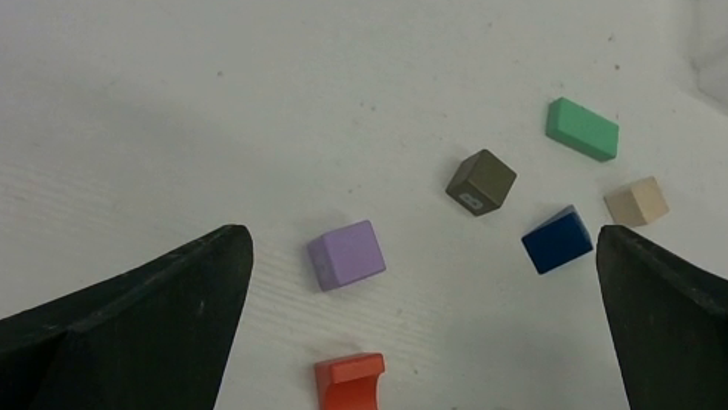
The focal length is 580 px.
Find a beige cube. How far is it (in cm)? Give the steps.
Position in the image: (637, 203)
Edge pixels: (611, 216), (661, 193)
Size in the image = √((661 - 611)² + (216 - 193)²) = 55 px
True size ≈ 4.1 cm
Distance from the camera = focal length · true size / size in the image = 580 · 4.1 / 55 = 43.2 cm
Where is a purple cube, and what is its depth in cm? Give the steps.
Position in the image: (344, 255)
Edge pixels: (314, 266), (377, 245)
Size in the image = √((377 - 314)² + (266 - 245)²) = 66 px
True size ≈ 3.7 cm
Distance from the camera = focal length · true size / size in the image = 580 · 3.7 / 66 = 32.5 cm
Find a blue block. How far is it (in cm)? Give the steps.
Position in the image: (561, 240)
Edge pixels: (528, 254), (584, 226)
Size in the image = √((584 - 528)² + (254 - 226)²) = 63 px
True size ≈ 4.2 cm
Distance from the camera = focal length · true size / size in the image = 580 · 4.2 / 63 = 38.7 cm
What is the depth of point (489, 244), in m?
0.387
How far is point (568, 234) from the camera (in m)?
0.393
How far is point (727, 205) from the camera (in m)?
0.515
